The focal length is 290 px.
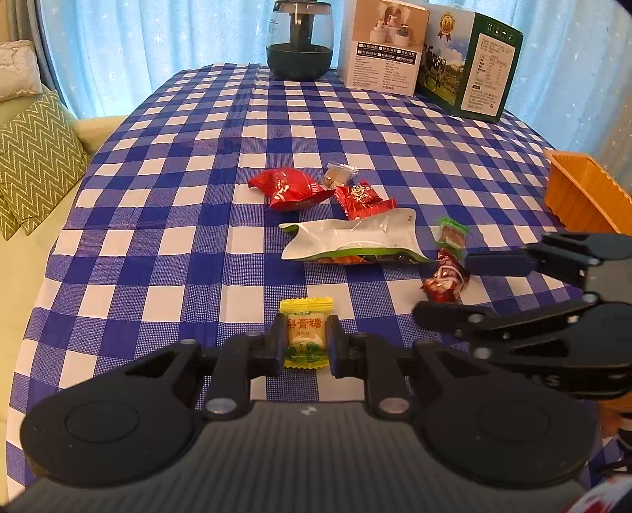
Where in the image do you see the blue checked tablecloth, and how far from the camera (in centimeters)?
(158, 197), 24.1 centimeters

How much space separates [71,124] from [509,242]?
1.290m

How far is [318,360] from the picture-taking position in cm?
13.5

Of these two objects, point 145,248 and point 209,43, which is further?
point 209,43

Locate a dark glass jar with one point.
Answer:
(298,40)

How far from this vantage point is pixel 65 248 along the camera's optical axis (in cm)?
19.4

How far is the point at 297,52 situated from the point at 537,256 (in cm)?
48.3

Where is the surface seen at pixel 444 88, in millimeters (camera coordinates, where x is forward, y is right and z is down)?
(434, 247, -292)

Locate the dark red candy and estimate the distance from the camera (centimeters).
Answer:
(444,278), 18.9 centimeters

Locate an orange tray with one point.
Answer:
(580, 193)

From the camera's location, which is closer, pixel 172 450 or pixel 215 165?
pixel 172 450

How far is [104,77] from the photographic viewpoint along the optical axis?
30.19 inches

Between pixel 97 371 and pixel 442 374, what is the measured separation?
185 mm

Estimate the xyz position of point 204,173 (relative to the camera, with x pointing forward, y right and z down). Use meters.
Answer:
(0.268, -0.100, -0.074)

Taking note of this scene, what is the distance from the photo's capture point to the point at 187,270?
0.194m

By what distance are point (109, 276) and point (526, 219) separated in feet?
1.337

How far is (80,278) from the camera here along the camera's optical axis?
0.179 meters

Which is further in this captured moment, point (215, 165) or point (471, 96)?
point (471, 96)

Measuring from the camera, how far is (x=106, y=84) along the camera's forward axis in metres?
0.790

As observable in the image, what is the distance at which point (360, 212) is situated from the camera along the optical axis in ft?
0.729

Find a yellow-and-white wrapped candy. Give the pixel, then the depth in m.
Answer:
(306, 334), 0.134 m

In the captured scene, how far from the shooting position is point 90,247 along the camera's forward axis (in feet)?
0.652
